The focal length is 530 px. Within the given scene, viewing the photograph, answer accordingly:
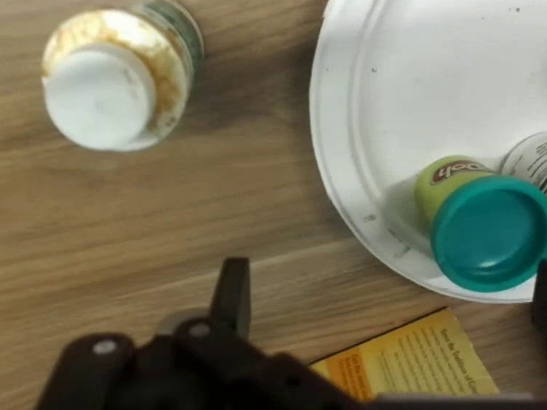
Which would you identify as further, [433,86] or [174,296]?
[174,296]

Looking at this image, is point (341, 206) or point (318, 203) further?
point (318, 203)

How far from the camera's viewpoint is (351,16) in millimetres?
205

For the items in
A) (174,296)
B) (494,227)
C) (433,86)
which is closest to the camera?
(494,227)

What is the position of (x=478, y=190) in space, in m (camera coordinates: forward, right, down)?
(0.203, 0.079, -0.005)

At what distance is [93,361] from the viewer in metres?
0.103

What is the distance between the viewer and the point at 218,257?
0.275 metres

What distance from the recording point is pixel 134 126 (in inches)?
5.69

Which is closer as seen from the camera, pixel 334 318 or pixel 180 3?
pixel 180 3

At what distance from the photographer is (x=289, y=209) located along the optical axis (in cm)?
26.4

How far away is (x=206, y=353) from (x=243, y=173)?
15.4 cm

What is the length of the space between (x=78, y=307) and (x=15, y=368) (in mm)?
57

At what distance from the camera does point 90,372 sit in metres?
0.101

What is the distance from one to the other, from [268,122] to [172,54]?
92mm

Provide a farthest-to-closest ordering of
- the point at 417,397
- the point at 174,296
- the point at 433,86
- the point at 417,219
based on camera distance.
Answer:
the point at 174,296, the point at 417,219, the point at 433,86, the point at 417,397

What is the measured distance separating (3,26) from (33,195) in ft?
0.250

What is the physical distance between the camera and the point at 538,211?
20.8 cm

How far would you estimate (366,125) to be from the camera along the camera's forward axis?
239 mm

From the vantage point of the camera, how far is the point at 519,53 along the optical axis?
0.763ft

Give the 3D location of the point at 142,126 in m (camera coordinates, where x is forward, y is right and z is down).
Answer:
(0.145, -0.035, -0.021)

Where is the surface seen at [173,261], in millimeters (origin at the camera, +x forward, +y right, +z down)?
(274, -51, 29)

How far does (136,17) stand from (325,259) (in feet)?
0.536

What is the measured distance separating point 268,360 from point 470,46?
0.187 m
